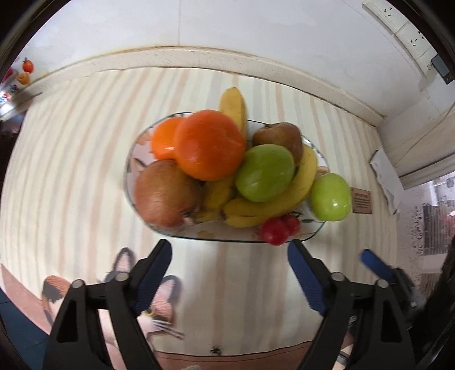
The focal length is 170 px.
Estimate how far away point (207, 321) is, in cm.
17.9
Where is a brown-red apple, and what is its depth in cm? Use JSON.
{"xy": [168, 193], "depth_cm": 14.1}
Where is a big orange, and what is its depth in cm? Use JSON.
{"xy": [209, 145], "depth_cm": 12.9}
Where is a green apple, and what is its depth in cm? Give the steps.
Location: (264, 172)
Edge pixels: (252, 202), (278, 145)
Size in the image = sqrt((278 - 252)**2 + (202 - 145)**2) = 63 px
Actual size ~ 6.1 cm
Depth = focal length * actual size / size in the image = 170 * 6.1 / 63 = 16.5 cm
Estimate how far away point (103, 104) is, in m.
0.221
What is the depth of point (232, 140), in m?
0.139
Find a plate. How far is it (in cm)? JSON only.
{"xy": [129, 159], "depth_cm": 18.2}
